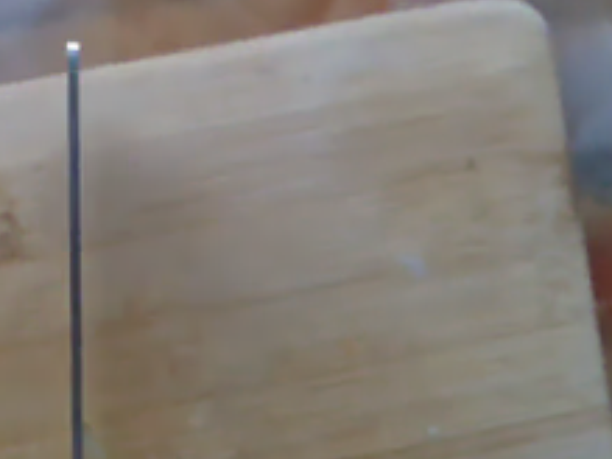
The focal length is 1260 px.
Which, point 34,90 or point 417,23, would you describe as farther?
point 417,23

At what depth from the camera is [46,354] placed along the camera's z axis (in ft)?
0.908

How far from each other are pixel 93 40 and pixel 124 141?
0.031 metres

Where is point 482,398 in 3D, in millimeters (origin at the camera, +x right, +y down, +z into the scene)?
(40, 39, 303)

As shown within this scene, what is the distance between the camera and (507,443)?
30.5cm

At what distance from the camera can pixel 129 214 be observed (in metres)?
0.280

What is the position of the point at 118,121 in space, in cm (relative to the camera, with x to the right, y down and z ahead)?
(-4.1, -2.4, 27.9)

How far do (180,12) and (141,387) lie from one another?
0.089 m

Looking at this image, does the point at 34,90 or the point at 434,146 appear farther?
the point at 434,146

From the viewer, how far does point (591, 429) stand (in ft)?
1.017

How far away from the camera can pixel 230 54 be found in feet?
0.934

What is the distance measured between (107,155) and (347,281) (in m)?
0.062

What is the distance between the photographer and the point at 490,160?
0.301m

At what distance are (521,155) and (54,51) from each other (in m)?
0.111

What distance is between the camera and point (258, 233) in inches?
11.33

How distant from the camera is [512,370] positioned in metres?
0.304

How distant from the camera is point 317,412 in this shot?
293mm

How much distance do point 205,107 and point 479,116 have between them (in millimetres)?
63

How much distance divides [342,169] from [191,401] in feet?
0.206

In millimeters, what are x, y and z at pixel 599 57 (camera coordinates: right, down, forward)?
(71, -42, 326)
